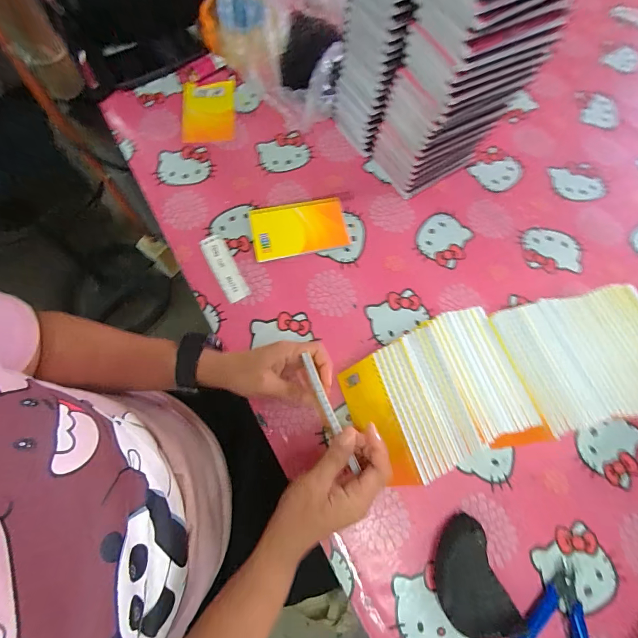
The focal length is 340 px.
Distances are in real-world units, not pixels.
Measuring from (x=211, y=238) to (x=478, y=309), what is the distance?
359mm

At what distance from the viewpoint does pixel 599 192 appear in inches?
20.45

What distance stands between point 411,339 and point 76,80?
65.0 centimetres

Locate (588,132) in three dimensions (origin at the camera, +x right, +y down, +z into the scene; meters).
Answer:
(0.453, -0.313, 0.569)

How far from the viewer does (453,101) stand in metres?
0.368

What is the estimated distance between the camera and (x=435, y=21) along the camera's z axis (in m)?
0.338

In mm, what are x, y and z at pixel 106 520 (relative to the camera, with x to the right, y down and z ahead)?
(-142, 134, 226)

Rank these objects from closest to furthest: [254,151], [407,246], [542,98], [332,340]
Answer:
[332,340]
[407,246]
[254,151]
[542,98]

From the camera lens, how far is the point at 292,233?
47.4 cm

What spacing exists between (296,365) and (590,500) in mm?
361

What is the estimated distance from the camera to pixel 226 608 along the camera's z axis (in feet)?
0.905

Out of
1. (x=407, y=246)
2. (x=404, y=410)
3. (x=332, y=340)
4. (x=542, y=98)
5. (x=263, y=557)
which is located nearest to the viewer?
(x=263, y=557)

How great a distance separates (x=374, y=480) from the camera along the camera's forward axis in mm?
279

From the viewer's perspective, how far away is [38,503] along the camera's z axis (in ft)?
0.628

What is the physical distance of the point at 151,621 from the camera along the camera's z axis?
27.2 cm

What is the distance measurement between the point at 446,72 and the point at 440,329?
268mm

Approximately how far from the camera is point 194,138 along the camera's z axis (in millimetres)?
545

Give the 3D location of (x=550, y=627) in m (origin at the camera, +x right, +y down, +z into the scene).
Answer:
(0.229, 0.305, 0.336)

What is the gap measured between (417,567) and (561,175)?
0.581m

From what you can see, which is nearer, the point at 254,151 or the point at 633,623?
the point at 633,623

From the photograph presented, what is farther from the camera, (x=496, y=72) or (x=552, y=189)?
(x=552, y=189)

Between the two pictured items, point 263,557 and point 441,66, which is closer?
point 263,557

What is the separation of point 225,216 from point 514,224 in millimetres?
422
